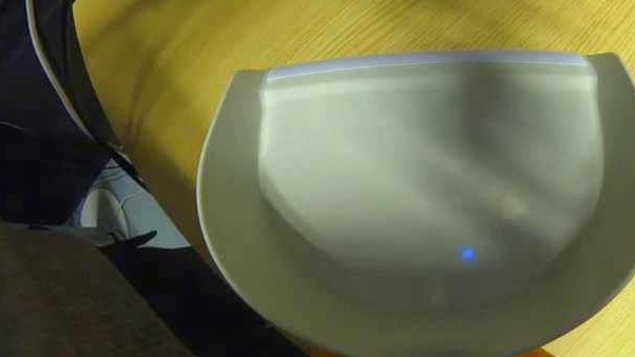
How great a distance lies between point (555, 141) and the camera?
0.439ft

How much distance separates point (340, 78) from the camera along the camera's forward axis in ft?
0.572

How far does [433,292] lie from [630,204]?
103 millimetres

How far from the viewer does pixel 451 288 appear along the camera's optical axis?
0.460ft

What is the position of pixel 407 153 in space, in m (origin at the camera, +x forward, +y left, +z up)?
(0.162, -0.044, 0.014)

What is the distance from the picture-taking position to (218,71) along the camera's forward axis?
0.232 m

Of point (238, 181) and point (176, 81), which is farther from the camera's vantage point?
point (176, 81)

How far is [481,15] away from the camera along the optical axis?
0.172 metres

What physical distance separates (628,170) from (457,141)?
0.087 m

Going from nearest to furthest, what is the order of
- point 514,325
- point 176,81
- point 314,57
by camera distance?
point 514,325 < point 314,57 < point 176,81

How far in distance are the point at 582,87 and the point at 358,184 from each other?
0.438ft

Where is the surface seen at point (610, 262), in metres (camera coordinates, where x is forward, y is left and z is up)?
(0.092, -0.111, -0.040)

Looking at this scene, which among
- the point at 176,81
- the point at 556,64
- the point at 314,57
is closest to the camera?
the point at 556,64

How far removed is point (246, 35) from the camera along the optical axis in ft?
0.748

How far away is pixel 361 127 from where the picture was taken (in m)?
0.172

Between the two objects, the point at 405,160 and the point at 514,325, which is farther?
the point at 405,160

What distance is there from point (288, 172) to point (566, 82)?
0.159m

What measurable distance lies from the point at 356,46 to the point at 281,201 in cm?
11.5

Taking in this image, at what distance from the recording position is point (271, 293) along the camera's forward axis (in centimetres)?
13.6

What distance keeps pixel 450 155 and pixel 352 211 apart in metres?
0.058

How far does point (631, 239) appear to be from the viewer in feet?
0.288

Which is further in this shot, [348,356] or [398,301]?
[398,301]

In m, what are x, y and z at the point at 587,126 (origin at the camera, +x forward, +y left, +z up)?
(0.127, -0.132, 0.031)
